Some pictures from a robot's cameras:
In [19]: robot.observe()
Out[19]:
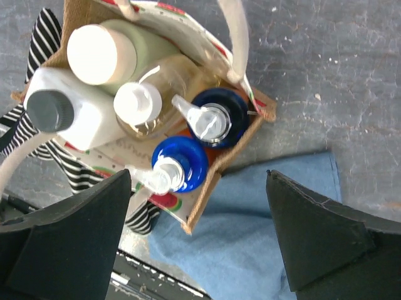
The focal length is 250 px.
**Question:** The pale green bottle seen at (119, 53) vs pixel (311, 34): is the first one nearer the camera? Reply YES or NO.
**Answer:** YES

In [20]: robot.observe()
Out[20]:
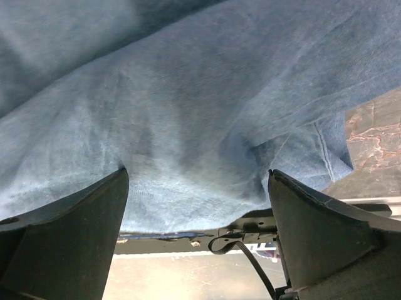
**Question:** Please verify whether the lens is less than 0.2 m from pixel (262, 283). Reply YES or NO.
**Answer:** NO

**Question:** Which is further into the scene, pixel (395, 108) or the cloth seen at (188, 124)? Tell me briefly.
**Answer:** It would be pixel (395, 108).

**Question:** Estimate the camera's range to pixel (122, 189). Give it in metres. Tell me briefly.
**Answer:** Roughly 0.138 m from the viewpoint.

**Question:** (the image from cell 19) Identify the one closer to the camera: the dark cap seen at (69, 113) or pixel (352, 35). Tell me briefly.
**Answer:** That would be the dark cap seen at (69, 113).

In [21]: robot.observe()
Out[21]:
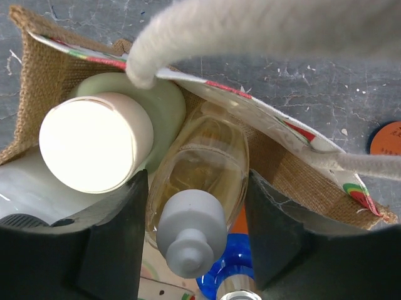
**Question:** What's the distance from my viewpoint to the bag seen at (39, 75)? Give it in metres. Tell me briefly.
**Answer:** That's 0.114 m.

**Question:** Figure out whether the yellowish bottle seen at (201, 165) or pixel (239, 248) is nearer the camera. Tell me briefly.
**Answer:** It's the yellowish bottle seen at (201, 165).

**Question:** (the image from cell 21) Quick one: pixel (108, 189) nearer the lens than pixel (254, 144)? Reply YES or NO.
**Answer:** YES

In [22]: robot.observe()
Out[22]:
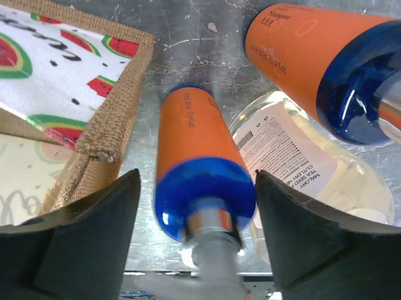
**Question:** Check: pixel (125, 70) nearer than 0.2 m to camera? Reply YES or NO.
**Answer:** YES

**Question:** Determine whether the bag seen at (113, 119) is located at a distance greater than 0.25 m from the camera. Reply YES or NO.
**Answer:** NO

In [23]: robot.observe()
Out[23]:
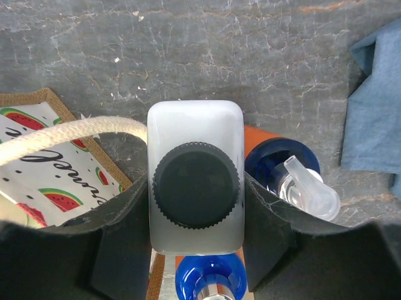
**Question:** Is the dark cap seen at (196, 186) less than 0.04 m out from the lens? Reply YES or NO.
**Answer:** NO

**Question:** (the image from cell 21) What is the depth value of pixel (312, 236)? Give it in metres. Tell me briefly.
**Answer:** Looks like 0.058 m.

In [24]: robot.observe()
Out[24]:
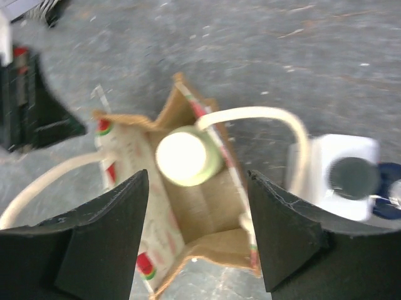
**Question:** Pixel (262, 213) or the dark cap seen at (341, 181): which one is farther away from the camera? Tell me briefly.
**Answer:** The dark cap seen at (341, 181) is the more distant one.

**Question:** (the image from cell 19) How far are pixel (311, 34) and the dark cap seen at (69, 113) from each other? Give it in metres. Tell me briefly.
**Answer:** 0.287 m

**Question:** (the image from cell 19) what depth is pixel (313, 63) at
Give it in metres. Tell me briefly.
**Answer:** About 0.306 m from the camera.

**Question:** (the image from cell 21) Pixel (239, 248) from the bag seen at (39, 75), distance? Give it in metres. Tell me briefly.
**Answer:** About 0.148 m.

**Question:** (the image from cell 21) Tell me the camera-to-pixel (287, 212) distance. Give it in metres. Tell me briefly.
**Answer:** Estimated at 0.085 m.

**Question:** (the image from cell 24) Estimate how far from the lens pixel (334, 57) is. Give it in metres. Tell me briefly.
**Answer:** 0.370 m or so.

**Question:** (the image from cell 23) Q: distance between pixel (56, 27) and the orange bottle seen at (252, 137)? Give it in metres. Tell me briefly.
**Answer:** 0.239 m

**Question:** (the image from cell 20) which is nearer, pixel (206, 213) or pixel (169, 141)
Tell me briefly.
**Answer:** Pixel (169, 141) is closest.

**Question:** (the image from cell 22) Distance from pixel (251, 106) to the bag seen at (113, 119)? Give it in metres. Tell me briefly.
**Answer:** That's roughly 0.177 m.

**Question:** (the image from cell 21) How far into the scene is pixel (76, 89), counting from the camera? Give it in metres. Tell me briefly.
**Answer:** Roughly 0.138 m.

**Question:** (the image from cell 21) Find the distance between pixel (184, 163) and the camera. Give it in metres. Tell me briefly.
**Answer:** Roughly 0.133 m from the viewpoint.

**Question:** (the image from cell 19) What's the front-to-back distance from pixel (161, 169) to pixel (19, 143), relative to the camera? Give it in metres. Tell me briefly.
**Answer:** 0.218 m farther.

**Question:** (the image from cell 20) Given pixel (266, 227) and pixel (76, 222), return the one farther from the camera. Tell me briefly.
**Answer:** My answer is pixel (266, 227).

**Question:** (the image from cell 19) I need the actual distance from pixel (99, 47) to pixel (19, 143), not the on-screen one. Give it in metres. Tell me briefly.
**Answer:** Around 0.315 m, point to point.

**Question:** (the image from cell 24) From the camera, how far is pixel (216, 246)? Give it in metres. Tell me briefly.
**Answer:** Approximately 0.287 m.

